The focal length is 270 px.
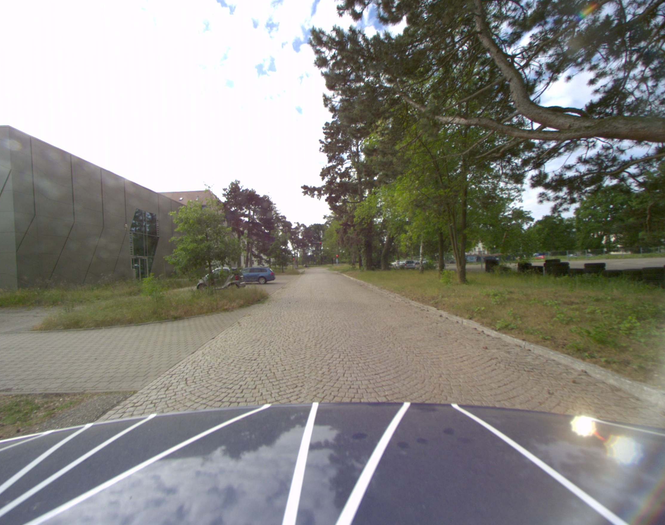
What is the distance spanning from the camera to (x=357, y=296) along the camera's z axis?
1317cm

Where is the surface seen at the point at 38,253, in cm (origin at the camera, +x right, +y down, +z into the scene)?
(-1860, -56, 1595)

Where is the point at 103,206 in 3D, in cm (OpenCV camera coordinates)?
(-1916, -469, 2146)

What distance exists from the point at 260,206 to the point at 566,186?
4649cm

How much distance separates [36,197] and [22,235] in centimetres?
259

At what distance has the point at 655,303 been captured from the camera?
740 centimetres

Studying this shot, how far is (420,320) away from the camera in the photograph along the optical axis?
308 inches

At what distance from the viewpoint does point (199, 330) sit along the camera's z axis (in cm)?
710

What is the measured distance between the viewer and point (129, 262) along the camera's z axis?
24253 mm

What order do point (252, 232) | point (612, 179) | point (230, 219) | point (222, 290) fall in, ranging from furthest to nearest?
point (252, 232)
point (230, 219)
point (222, 290)
point (612, 179)

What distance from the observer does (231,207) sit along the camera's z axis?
51712mm

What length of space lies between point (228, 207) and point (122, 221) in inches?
1036

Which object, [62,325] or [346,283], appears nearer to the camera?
[62,325]

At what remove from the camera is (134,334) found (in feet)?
22.3

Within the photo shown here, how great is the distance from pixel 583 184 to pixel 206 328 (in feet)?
42.8

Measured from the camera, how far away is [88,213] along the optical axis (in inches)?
787

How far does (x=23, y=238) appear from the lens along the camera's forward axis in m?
15.2

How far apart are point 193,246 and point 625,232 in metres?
15.7

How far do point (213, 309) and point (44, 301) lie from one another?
8720 mm

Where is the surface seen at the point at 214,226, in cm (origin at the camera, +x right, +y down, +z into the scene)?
(-579, -174, 1287)

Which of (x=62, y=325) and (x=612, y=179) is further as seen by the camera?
(x=612, y=179)

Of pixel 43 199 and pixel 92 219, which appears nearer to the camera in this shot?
pixel 43 199

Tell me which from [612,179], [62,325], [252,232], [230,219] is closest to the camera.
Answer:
[62,325]
